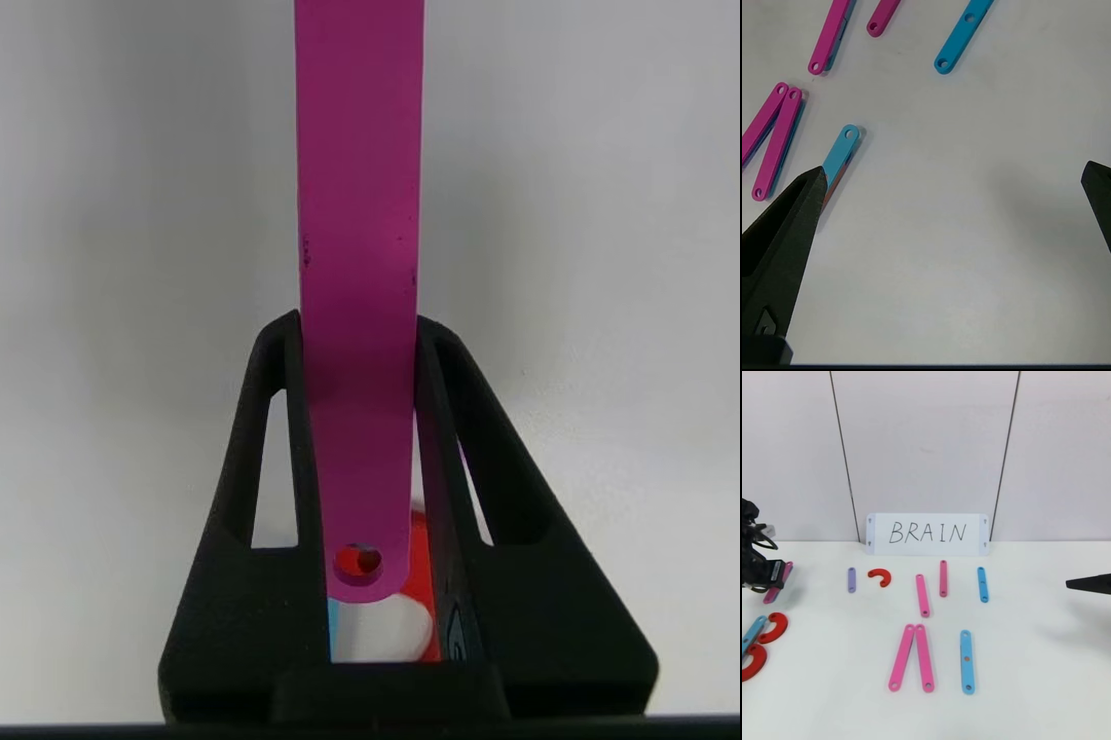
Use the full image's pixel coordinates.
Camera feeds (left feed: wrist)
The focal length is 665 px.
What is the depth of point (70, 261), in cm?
15.2
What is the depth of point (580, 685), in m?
0.065
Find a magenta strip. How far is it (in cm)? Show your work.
Pixel: (358, 206)
Opposite edges: (301, 300), (415, 300)
Size in the image = 415 - 301 = 114 px
Physical size ~ 1.9 cm
Depth = focal length * physical size / size in the image = 665 * 1.9 / 114 = 11.1 cm
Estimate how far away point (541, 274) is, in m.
0.156
